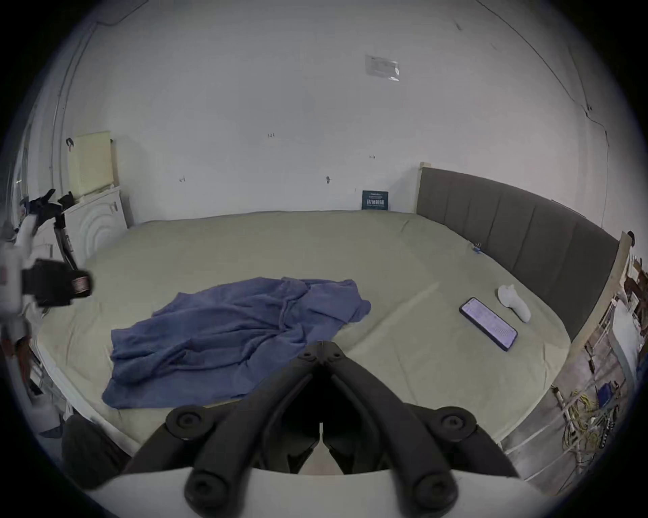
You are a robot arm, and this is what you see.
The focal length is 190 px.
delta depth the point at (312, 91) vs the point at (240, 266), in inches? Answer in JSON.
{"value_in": 11.7}

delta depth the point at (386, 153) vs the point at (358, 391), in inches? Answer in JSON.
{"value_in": 38.5}

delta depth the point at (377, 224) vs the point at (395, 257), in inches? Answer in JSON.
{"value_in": 11.4}

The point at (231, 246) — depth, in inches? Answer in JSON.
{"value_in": 26.0}

